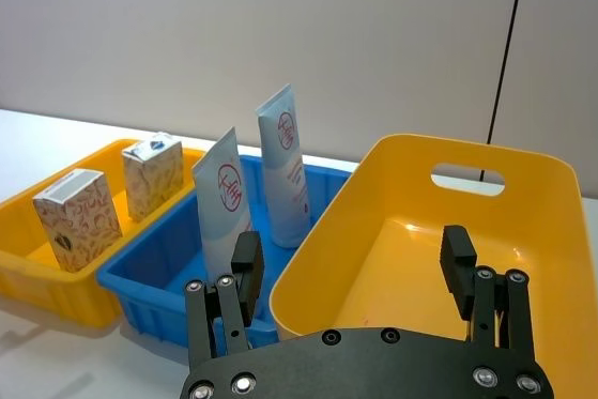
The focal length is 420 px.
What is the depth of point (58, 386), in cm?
33.5
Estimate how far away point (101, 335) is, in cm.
37.6
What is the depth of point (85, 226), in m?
0.389
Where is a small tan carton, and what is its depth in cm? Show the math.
Pixel: (152, 177)
Endpoints: (125, 178), (182, 175)
Size in the image = √((182 - 125)² + (178 - 175)²) = 57 px
Real size ≈ 6.4 cm
Depth = focal length · real size / size in the image = 420 · 6.4 / 57 = 47.2 cm
